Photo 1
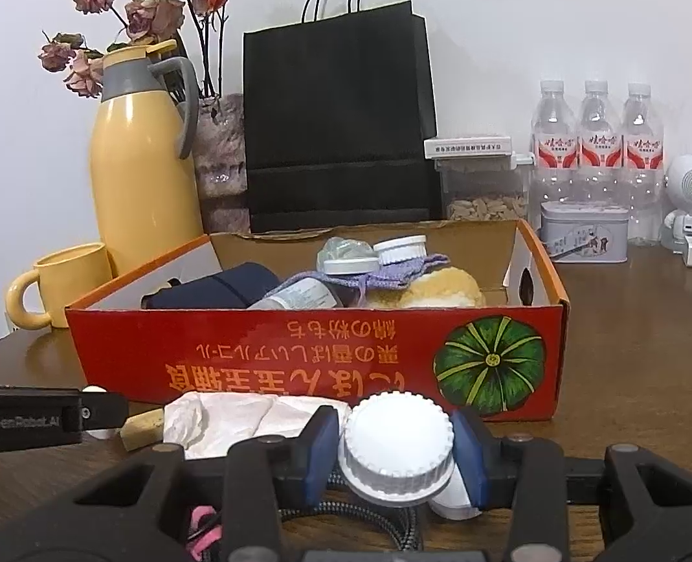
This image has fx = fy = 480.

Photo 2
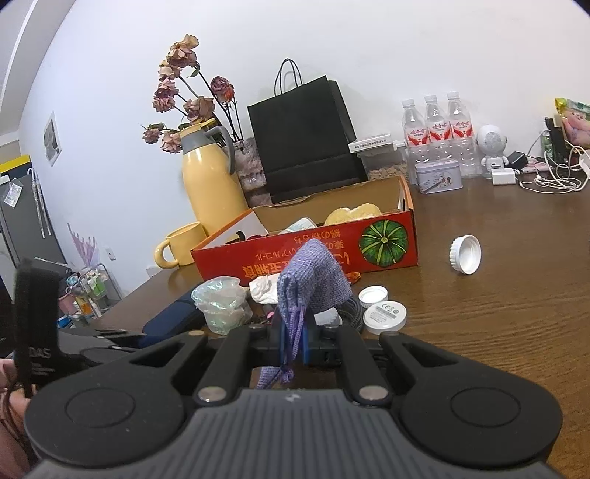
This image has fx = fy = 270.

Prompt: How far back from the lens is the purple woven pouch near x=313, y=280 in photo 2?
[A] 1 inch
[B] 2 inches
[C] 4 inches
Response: C

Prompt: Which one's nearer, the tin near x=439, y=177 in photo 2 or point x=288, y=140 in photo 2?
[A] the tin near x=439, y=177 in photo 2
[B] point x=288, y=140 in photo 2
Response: A

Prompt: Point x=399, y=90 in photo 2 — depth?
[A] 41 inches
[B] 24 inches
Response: B

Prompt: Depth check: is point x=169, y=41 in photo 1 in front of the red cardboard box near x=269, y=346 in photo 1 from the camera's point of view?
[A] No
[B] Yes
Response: A

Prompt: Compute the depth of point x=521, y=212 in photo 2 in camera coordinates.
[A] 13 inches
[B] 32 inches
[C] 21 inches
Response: A

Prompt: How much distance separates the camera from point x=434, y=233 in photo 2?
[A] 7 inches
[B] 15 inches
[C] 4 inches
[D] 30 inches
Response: B

